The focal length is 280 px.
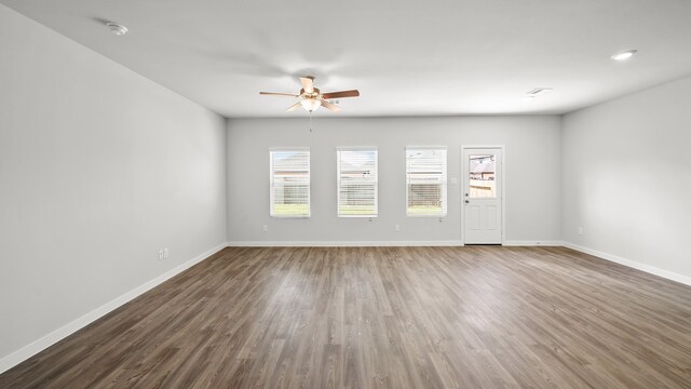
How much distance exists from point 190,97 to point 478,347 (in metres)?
5.13

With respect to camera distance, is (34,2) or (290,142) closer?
(34,2)

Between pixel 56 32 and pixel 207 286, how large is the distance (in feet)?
9.93

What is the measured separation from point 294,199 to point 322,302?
321 cm

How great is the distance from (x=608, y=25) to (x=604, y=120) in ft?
11.0

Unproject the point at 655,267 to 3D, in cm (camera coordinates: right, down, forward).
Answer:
(460, 108, 413)

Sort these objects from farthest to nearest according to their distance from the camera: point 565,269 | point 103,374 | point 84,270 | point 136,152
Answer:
point 565,269 → point 136,152 → point 84,270 → point 103,374

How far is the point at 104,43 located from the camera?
9.03 feet

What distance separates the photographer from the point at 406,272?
13.9ft

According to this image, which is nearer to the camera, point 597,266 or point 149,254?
point 149,254

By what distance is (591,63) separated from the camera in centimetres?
329

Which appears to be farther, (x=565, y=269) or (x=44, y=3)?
(x=565, y=269)

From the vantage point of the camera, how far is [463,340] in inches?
93.7

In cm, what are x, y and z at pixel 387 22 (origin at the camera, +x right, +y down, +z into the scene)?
(36, -149, 242)

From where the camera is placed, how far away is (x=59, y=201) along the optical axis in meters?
2.53

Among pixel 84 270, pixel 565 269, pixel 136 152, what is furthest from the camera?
pixel 565 269

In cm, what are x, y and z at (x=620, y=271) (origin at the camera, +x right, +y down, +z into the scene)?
(416, 117, 423)

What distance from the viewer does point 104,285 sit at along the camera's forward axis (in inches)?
117

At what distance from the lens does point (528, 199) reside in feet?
19.6

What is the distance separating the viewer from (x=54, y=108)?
250 cm

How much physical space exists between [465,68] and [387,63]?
3.28 ft

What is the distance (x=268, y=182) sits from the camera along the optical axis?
6031 mm

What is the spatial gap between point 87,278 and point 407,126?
555 cm
